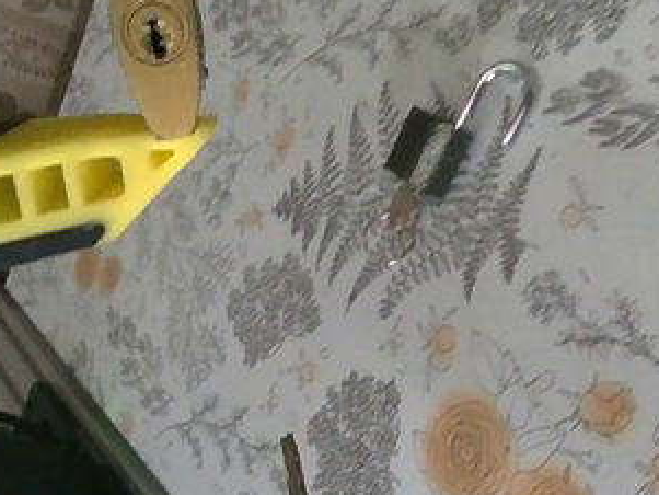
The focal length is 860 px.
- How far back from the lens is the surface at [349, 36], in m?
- approximately 0.406 metres
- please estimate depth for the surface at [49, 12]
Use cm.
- approximately 74.1 centimetres
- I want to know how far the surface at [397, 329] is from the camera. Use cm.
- approximately 34.1 centimetres
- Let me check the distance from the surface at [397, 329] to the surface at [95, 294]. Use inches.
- approximately 11.4 inches
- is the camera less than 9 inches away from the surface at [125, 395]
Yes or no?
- no
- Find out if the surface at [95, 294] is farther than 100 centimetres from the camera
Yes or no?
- no
